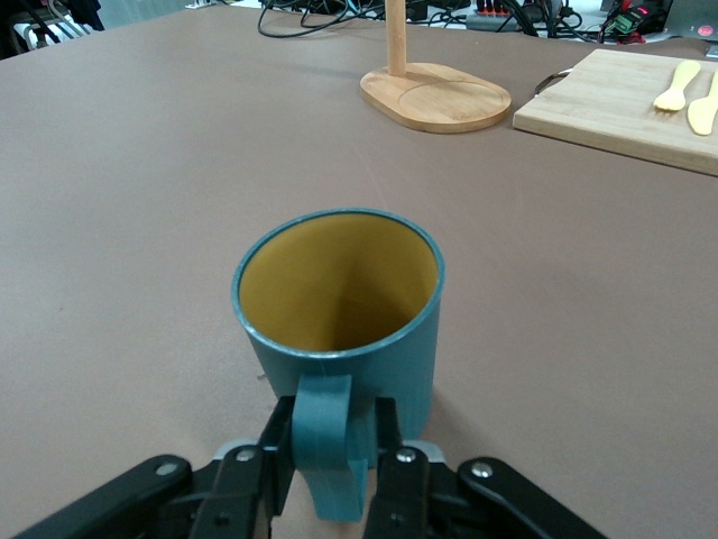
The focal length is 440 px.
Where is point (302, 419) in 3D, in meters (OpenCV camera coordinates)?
(-0.019, 0.045, 0.135)

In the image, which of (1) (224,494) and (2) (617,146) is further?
(2) (617,146)

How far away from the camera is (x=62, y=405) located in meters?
0.249

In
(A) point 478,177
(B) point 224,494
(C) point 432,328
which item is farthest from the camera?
(A) point 478,177

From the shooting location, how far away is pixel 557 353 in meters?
0.247

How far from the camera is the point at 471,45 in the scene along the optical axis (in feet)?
2.236

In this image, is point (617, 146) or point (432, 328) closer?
point (432, 328)

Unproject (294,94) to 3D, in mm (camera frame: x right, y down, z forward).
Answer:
(-92, -244, 588)

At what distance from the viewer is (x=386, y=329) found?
0.229 meters

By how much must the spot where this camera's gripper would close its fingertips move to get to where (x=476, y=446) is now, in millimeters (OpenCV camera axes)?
(66, 22, 47)

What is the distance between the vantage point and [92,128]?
0.559 m

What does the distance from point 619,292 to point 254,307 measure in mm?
230

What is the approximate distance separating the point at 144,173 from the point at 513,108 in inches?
16.18

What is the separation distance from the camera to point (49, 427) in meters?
0.239

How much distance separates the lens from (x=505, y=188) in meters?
0.376

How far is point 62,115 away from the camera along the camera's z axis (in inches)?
23.97

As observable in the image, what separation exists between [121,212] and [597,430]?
0.409m

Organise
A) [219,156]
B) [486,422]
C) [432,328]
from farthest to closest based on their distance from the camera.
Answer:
[219,156] → [486,422] → [432,328]

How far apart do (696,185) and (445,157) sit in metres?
0.209

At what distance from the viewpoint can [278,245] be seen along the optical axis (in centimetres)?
19.1

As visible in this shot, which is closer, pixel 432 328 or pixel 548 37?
pixel 432 328

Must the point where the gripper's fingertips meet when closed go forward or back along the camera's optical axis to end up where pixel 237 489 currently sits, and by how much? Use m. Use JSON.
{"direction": "back", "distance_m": 0.064}

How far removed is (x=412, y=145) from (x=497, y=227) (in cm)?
15.6

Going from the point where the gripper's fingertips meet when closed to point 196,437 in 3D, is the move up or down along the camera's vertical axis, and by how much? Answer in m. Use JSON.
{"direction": "down", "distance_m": 0.024}

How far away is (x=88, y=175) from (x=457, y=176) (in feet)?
1.268

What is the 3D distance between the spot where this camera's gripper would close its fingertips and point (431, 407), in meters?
0.077

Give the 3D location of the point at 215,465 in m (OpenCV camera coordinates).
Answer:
(-0.041, 0.053, 0.121)
